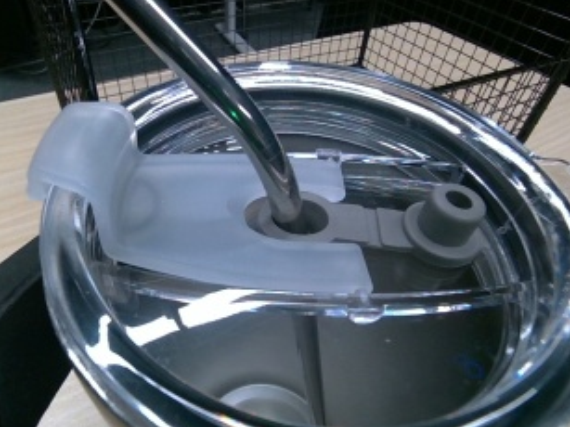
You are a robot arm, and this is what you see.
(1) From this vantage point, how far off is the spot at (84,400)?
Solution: 7.4 inches
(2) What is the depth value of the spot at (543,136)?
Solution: 15.8 inches
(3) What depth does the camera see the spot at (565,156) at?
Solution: 15.0 inches
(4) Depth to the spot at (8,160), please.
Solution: 12.3 inches
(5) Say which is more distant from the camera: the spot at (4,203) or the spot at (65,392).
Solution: the spot at (4,203)
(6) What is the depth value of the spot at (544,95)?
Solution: 12.3 inches
